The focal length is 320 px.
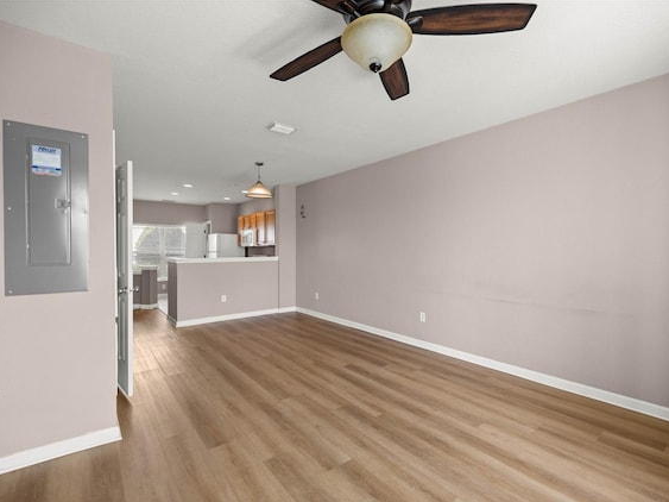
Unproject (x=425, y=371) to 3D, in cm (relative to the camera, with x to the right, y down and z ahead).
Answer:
(95, 125, 334)

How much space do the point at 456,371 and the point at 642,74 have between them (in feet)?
9.58

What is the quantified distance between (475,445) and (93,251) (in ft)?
9.17

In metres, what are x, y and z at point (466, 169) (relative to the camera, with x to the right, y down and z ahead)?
(1.50, -0.93, 3.66)

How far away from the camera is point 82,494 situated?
168 centimetres

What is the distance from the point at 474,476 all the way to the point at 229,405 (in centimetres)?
184

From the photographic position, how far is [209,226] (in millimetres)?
9293

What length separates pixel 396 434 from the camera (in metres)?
2.22

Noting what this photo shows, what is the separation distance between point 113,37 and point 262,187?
9.57 ft

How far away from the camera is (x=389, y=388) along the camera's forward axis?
9.70ft

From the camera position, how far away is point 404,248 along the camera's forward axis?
4.39 m

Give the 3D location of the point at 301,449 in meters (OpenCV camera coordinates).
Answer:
(-0.21, 1.26, 2.06)

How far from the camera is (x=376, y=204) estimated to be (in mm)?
4835

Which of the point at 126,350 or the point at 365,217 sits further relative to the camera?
the point at 365,217

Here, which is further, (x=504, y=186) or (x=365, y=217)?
(x=365, y=217)

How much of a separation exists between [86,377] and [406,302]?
344cm

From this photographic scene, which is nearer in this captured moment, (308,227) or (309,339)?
(309,339)

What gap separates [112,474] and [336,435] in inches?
51.9

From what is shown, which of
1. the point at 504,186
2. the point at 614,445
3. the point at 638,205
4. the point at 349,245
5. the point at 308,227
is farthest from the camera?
the point at 308,227

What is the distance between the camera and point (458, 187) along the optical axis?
375 cm

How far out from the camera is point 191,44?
6.78 ft

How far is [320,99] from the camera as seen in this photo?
2.81 m

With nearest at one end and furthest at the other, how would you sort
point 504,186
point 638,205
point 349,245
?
point 638,205
point 504,186
point 349,245
